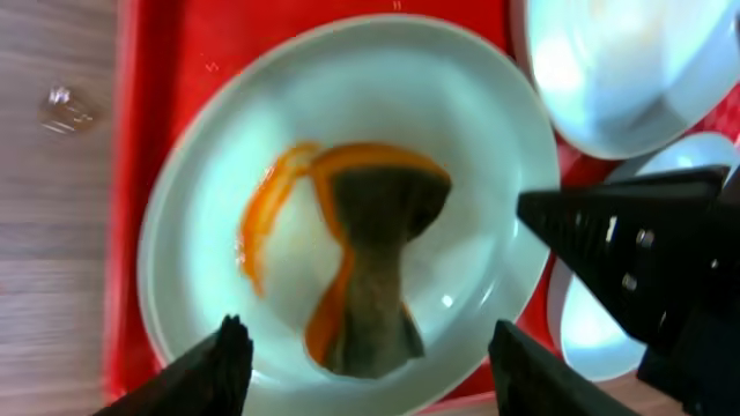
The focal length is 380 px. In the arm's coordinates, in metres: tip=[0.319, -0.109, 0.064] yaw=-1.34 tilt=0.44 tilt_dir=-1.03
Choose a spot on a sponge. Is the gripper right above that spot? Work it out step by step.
Sponge: pixel (376, 266)
Where the gripper would land: (297, 236)
Gap right in the image ~ 0.028 m
Gap up in the image ~ -0.009 m
Image right, in the arm's axes = (cos(yaw), sin(yaw)) = (cos(-1.34), sin(-1.34)) = (0.229, -0.973)
Image up, in the arm's axes = (-sin(yaw), cos(yaw)) = (0.973, 0.229)
Move = gap right * image right + gap up * image up = 0.028 * (0.229, -0.973) + (-0.009) * (0.973, 0.229) = (-0.002, -0.029) m
Goal = tip + move = (0.319, -0.109) + (-0.002, -0.029) = (0.317, -0.138) m
Distance to move = sqrt((-0.002)**2 + (-0.029)**2) = 0.029 m
Lined up (within 0.02 m)? 0.029 >= 0.02, so no
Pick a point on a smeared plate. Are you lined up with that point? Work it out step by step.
Smeared plate: pixel (486, 128)
Where the gripper would land: (297, 236)
Gap right in the image ~ 0.089 m
Gap up in the image ~ 0.043 m
Image right, in the arm's axes = (cos(yaw), sin(yaw)) = (cos(-1.34), sin(-1.34)) = (0.229, -0.973)
Image up, in the arm's axes = (-sin(yaw), cos(yaw)) = (0.973, 0.229)
Move = gap right * image right + gap up * image up = 0.089 * (0.229, -0.973) + 0.043 * (0.973, 0.229) = (0.062, -0.077) m
Goal = tip + move = (0.319, -0.109) + (0.062, -0.077) = (0.381, -0.186) m
Distance to move = sqrt(0.062**2 + (-0.077)**2) = 0.099 m
Lined up (within 0.02 m)? 0.099 >= 0.02, so no
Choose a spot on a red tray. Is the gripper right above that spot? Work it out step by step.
Red tray: pixel (152, 69)
Where the gripper would land: (297, 236)
Gap right in the image ~ -0.044 m
Gap up in the image ~ 0.066 m
Image right, in the arm's axes = (cos(yaw), sin(yaw)) = (cos(-1.34), sin(-1.34)) = (0.229, -0.973)
Image up, in the arm's axes = (-sin(yaw), cos(yaw)) = (0.973, 0.229)
Move = gap right * image right + gap up * image up = -0.044 * (0.229, -0.973) + 0.066 * (0.973, 0.229) = (0.054, 0.058) m
Goal = tip + move = (0.319, -0.109) + (0.054, 0.058) = (0.373, -0.051) m
Distance to move = sqrt(0.054**2 + 0.058**2) = 0.079 m
Lined up (within 0.02 m)? 0.079 >= 0.02, so no
